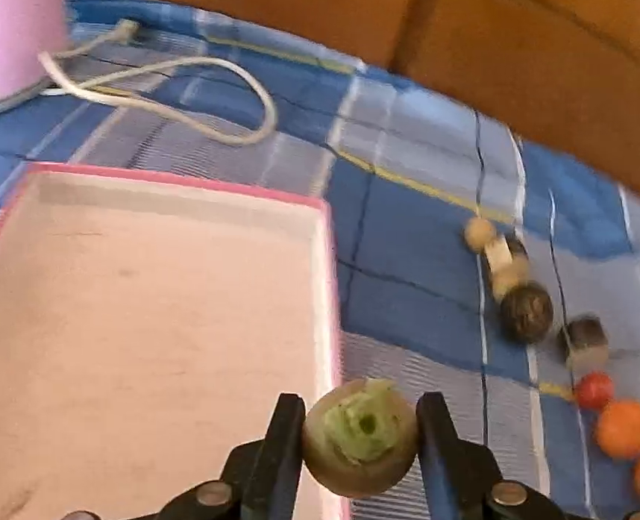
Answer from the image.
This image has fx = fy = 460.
Query: Please tell me the depth of the spot at pixel [531, 391] as seen from the camera.
Result: The camera is 10.5 inches from the spot at pixel [531, 391].
Query: Where along the depth axis is the spot at pixel [562, 427], counting from the camera?
Result: Looks like 9.9 inches.
Query: From the viewpoint of this shot, is the spot at pixel [521, 236] under 9 inches away? Yes or no?
Result: No.
Query: Calculate the distance from the spot at pixel [531, 391] to the spot at pixel [521, 236].
Result: Close to 6.0 inches.
Query: Tell me how far into the scene the spot at pixel [76, 459] sits, measured from the camera.
Result: 6.7 inches or so.
